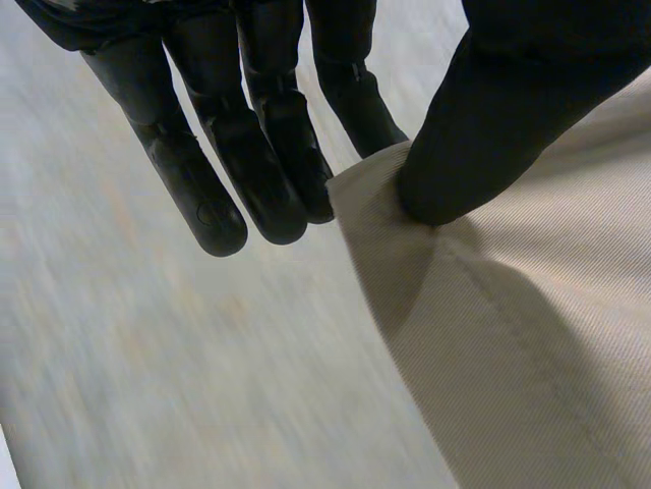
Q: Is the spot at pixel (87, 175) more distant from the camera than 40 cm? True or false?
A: True
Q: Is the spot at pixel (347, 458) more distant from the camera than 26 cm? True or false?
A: True
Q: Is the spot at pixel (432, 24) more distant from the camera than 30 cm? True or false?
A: True
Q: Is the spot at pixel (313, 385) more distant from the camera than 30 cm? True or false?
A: True
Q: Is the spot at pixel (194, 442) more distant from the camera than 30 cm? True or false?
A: True
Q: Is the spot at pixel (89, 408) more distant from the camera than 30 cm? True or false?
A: True
